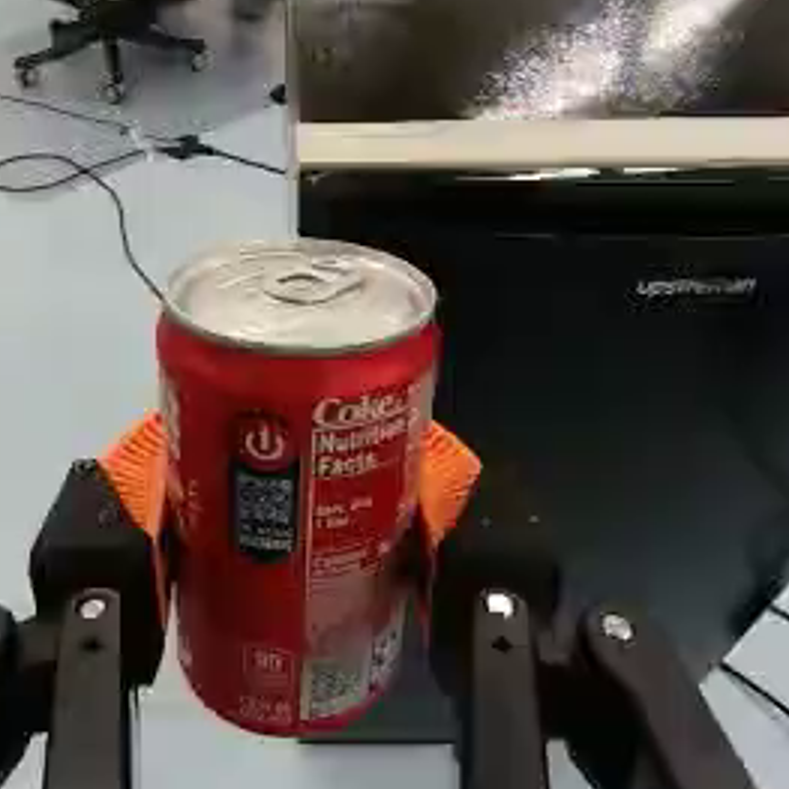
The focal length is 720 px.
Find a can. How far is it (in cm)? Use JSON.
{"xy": [301, 484], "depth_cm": 14.2}
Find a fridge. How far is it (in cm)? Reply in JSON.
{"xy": [655, 379], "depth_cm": 48.1}
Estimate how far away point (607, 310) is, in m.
0.441
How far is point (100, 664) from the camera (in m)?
0.117
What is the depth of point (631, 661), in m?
0.115
